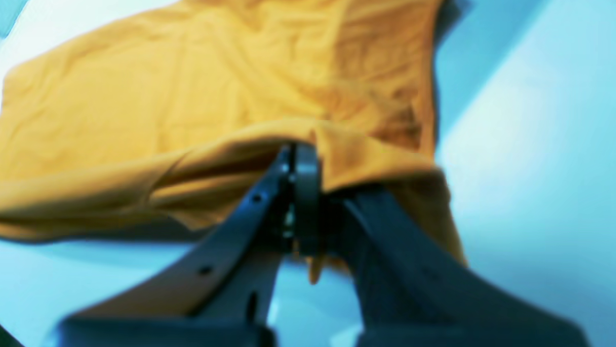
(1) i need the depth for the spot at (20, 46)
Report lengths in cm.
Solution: Depth: 42 cm.
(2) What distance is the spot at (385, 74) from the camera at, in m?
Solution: It's about 0.21 m away.
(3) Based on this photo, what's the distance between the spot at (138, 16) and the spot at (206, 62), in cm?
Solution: Straight line: 13 cm.
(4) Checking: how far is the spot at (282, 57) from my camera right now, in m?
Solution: It's 0.24 m away.
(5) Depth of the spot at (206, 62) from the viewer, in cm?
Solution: Looks like 27 cm.
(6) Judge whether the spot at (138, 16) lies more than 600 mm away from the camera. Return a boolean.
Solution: false
